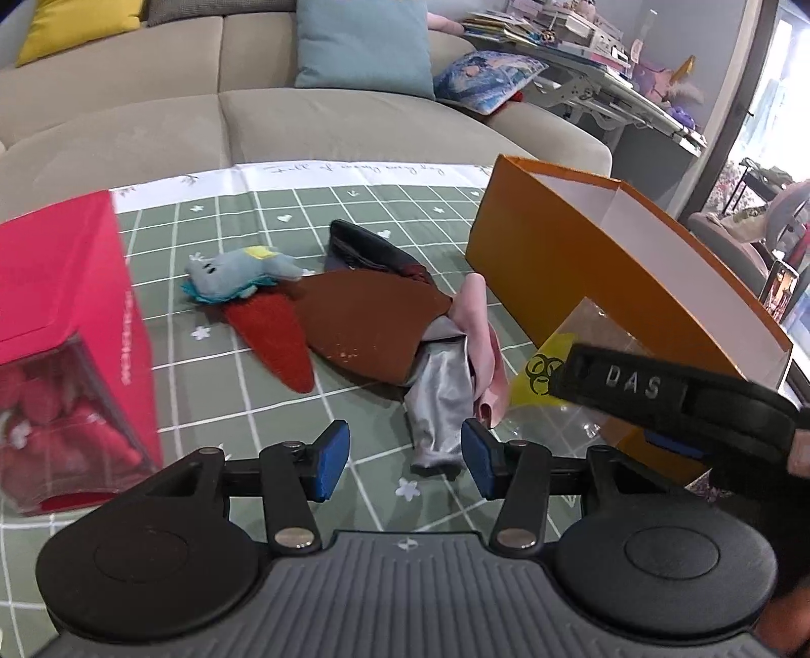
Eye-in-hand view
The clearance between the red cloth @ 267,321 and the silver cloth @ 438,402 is 6 centimeters.
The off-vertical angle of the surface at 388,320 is 67 degrees.
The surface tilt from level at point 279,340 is 15 degrees.
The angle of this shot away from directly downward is 47 degrees.
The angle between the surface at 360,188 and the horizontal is 0 degrees.
